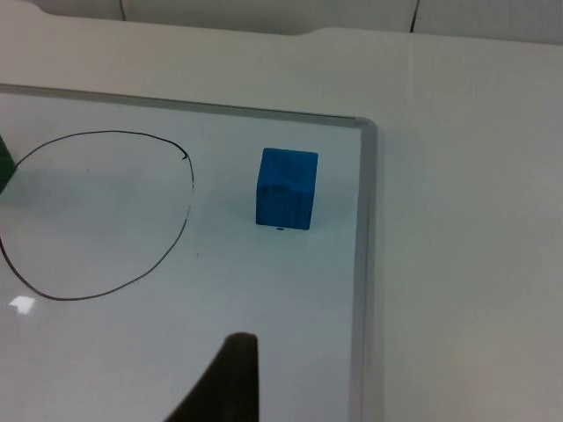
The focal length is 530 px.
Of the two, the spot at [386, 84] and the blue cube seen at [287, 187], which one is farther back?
The spot at [386, 84].
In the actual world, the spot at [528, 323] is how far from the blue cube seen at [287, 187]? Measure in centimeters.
About 21.9 centimetres.
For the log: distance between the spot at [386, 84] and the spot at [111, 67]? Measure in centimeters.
About 32.7 centimetres.
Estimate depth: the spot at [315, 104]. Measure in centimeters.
About 60.5 centimetres.
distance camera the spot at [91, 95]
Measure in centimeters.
About 60.3 centimetres.
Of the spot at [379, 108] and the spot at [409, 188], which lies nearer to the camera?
The spot at [409, 188].
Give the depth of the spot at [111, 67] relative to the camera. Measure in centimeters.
About 64.3 centimetres.
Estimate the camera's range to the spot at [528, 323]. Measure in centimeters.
About 42.6 centimetres.
